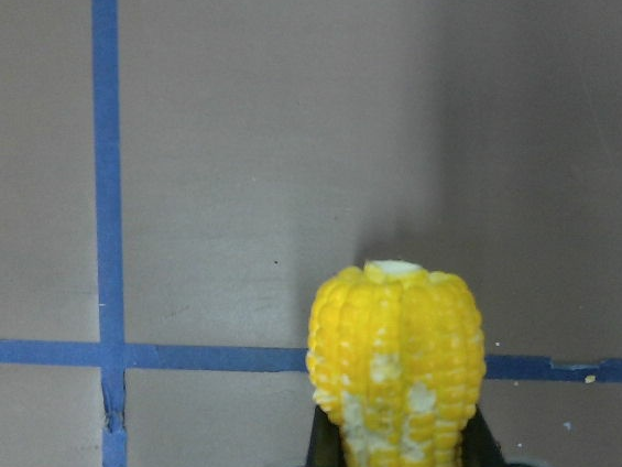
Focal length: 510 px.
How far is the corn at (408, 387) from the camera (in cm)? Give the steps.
Physical size ≈ 4.3 cm
Edge pixels: (315, 387), (479, 387)
Size in pixels = 479 - 315 = 164 px
Depth = focal length · physical size / size in pixels = 510 · 4.3 / 164 = 13.4 cm
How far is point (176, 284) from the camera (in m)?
0.20
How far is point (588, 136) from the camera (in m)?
0.20
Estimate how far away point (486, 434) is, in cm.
13.0
